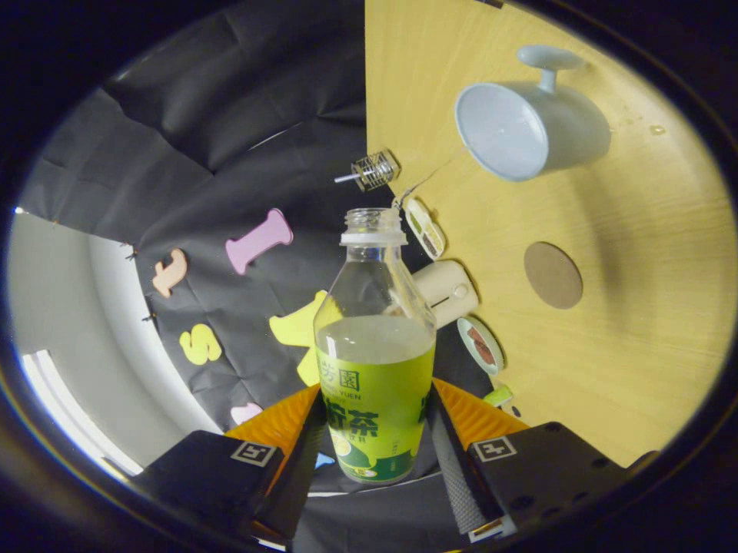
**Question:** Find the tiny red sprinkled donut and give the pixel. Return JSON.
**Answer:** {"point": null}

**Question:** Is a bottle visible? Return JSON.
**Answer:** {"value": true}

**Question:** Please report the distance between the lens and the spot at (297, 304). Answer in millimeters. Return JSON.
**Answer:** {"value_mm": 839}

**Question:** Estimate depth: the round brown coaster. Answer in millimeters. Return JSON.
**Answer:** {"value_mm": 305}

